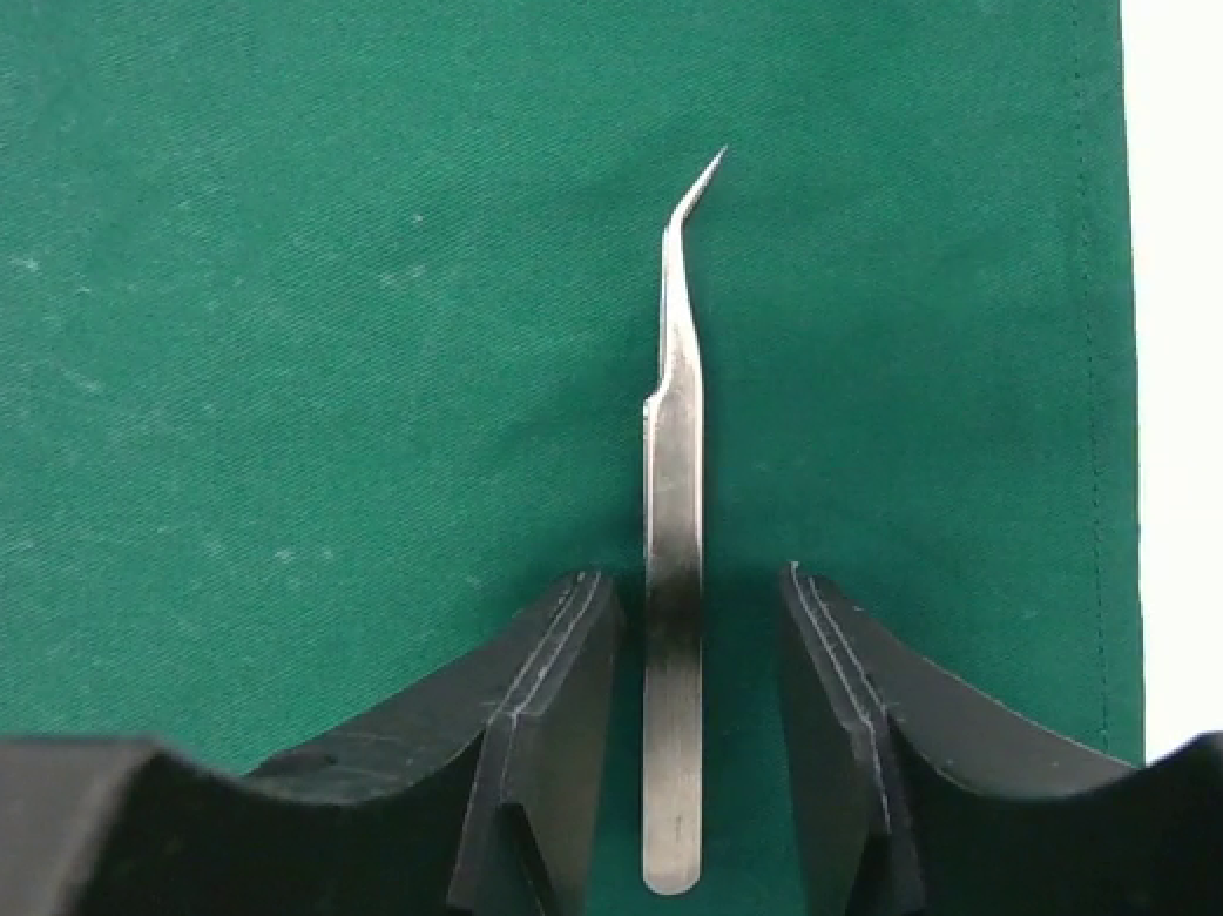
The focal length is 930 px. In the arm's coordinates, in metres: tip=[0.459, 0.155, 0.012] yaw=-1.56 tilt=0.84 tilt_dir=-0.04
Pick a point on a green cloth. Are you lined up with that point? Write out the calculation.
Green cloth: pixel (315, 179)
Where the gripper would land if it went straight down: (676, 580)
Gap right in the image ≈ -0.057 m
Gap up in the image ≈ 0.063 m
Image right, in the arm's axes = (cos(yaw), sin(yaw)) = (cos(-1.56), sin(-1.56)) = (0.011, -1.000)
Image up, in the arm's axes = (-sin(yaw), cos(yaw)) = (1.000, 0.011)
Move = gap right × image right + gap up × image up = -0.057 × (0.011, -1.000) + 0.063 × (1.000, 0.011) = (0.062, 0.058) m
Goal = tip + move = (0.459, 0.155) + (0.062, 0.058) = (0.521, 0.213) m
Distance to move = √(0.062² + 0.058²) = 0.085 m
Lined up (within 0.02 m)? 0.085 ≥ 0.02, so no
